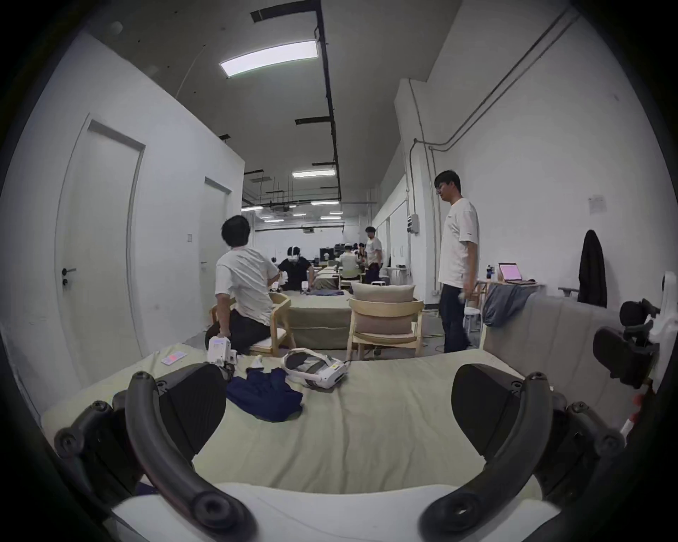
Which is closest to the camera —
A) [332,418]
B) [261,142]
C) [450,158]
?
[332,418]

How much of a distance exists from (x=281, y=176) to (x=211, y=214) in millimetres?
6775

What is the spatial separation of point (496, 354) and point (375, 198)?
8.389 meters

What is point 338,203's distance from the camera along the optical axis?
764.6 centimetres

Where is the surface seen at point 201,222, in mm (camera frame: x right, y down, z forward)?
(-2028, -732, 2456)

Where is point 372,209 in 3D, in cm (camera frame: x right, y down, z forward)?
(135.1, -253.1, 782.7)

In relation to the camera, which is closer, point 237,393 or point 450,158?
point 237,393

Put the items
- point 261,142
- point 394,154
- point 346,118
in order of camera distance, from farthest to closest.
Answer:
point 394,154
point 261,142
point 346,118

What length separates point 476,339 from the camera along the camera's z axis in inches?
83.46

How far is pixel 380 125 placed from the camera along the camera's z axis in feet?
17.224

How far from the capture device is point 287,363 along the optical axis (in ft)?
2.742

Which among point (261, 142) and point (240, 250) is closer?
point (240, 250)

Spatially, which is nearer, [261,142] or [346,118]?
[346,118]

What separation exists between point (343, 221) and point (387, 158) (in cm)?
333.6

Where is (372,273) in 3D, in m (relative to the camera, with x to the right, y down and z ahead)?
(0.767, 0.042, 4.580)

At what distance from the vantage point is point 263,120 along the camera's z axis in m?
4.658

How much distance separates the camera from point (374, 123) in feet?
16.952

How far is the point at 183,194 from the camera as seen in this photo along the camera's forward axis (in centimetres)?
193.8

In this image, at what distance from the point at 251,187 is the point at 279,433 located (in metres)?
10.208

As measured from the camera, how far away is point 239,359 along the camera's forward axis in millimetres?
943

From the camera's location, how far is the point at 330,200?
24.524ft

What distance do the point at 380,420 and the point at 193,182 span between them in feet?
10.288

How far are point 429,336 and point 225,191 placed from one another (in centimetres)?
394.0
